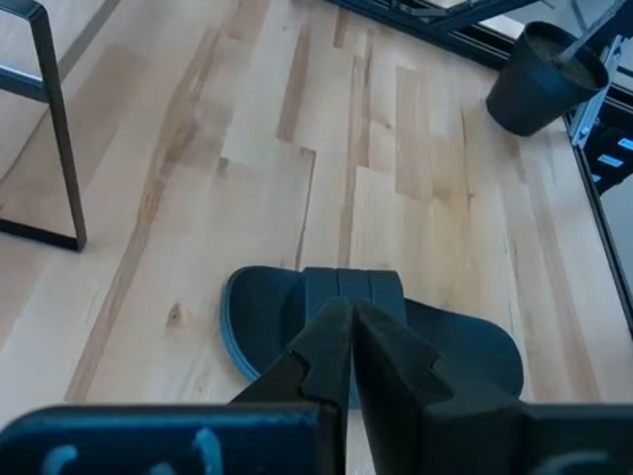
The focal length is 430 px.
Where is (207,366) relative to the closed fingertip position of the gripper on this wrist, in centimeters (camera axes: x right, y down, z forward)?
(-8.2, 6.6, 17.5)

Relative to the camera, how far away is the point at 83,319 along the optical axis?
0.895 ft

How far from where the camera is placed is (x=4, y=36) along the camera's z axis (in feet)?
0.614

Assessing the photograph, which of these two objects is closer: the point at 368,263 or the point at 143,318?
the point at 143,318

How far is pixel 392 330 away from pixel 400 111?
0.462 meters

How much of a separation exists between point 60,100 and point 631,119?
796 millimetres

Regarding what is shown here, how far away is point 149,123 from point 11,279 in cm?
17.1

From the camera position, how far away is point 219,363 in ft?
0.944

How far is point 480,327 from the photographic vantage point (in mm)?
343

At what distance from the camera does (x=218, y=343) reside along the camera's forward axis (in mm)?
294

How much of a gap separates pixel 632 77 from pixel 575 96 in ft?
1.065

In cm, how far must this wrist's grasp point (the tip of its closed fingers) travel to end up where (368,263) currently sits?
26.8

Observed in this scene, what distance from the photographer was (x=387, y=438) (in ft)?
0.243

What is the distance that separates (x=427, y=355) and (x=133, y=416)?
51 mm

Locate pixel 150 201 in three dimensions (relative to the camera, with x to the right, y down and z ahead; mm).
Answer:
(-130, -29, 335)

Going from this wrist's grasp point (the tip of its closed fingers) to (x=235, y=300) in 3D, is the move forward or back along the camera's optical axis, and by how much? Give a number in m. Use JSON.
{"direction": "forward", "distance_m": 0.178}

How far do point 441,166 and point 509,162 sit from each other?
110mm

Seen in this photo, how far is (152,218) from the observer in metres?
0.328

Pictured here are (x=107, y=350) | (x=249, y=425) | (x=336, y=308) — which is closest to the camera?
(x=249, y=425)

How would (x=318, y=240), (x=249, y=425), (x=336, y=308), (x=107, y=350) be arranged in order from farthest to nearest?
(x=318, y=240) > (x=107, y=350) > (x=336, y=308) > (x=249, y=425)

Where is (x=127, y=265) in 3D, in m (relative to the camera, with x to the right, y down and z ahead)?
(-0.135, 0.020, 0.301)

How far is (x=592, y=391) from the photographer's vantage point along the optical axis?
384 millimetres

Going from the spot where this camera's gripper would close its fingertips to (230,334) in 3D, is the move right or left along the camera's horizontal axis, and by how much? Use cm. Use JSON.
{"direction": "left", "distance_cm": 6.5}

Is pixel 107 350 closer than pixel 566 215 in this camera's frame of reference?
Yes

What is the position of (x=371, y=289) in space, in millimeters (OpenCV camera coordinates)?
(37, 36, 292)

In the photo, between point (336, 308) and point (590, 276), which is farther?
point (590, 276)

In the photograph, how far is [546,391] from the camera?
367 millimetres
